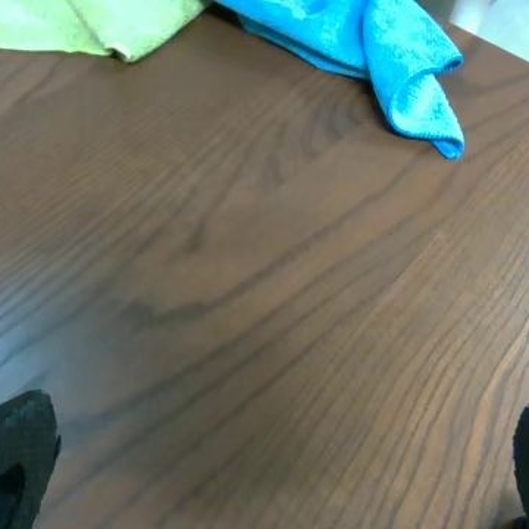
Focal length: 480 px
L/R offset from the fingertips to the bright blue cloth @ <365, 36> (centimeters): 6.0 right
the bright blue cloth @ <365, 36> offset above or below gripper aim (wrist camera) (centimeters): 7.8 up
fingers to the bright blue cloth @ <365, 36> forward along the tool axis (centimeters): 33.3
